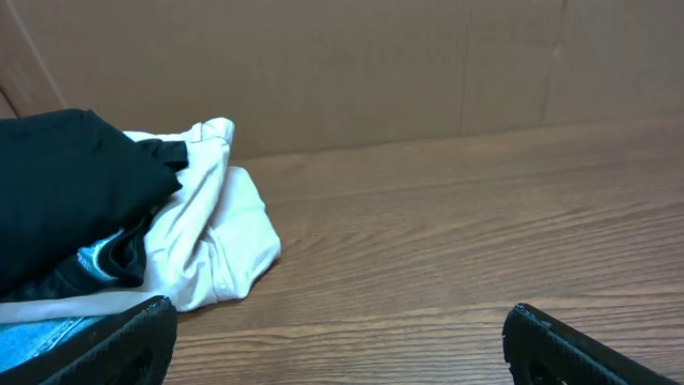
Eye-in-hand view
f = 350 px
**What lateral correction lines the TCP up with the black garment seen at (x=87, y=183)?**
left 225 mm

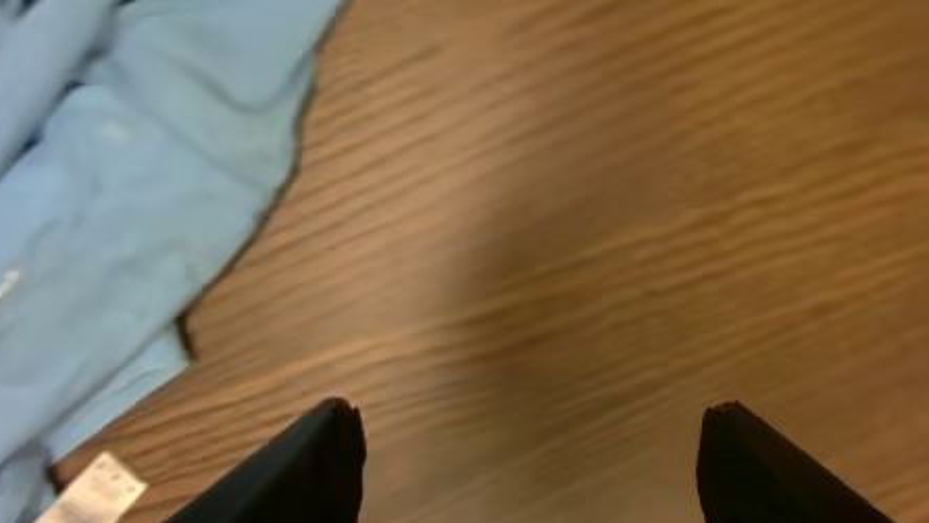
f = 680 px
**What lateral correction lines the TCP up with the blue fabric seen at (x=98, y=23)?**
left 193 mm

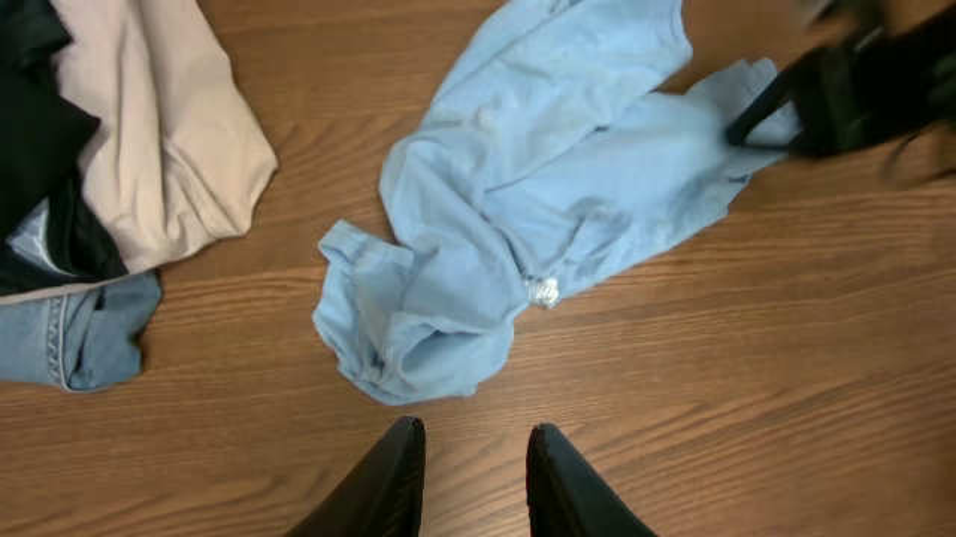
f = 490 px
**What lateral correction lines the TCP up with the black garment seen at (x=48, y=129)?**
left 257 mm

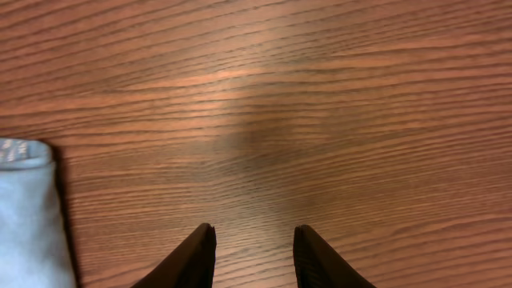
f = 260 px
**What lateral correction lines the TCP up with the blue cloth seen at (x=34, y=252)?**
left 185 mm

